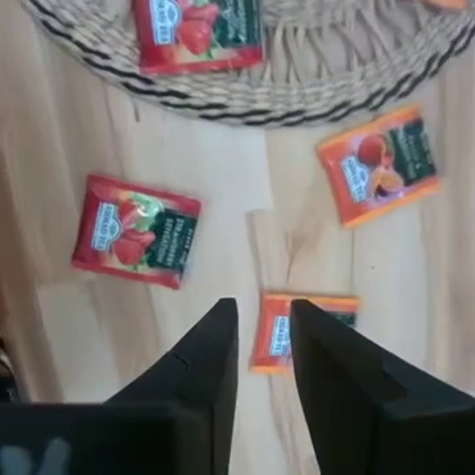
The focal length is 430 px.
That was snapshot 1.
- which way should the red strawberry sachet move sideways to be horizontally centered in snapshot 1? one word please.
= right
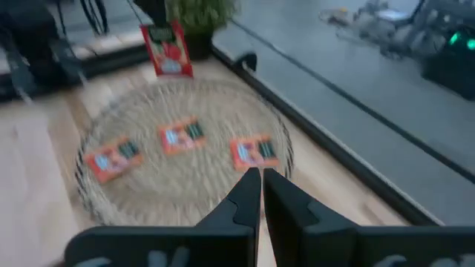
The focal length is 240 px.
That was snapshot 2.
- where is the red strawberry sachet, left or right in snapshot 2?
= left
